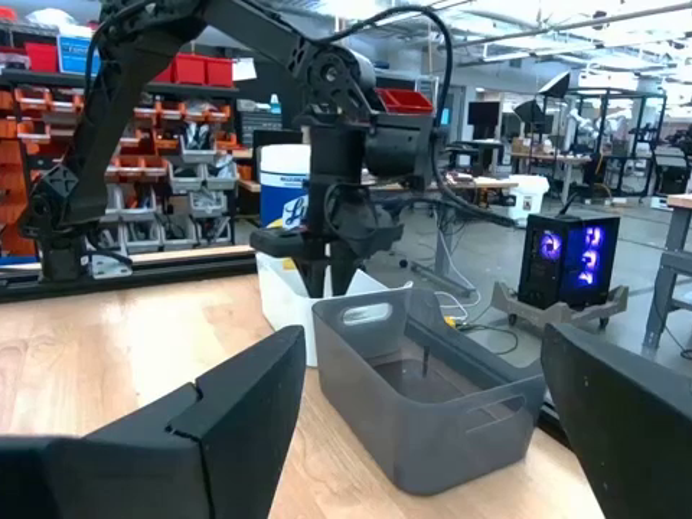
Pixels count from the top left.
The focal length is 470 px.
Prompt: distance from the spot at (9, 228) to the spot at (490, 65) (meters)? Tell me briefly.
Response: Straight line: 4.62 meters.

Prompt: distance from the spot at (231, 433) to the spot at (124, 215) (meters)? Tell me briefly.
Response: Straight line: 2.35 meters.

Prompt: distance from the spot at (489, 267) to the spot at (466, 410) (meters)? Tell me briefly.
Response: Straight line: 3.32 meters.

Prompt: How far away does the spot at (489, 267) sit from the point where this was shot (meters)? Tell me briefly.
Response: Estimated at 3.46 meters.

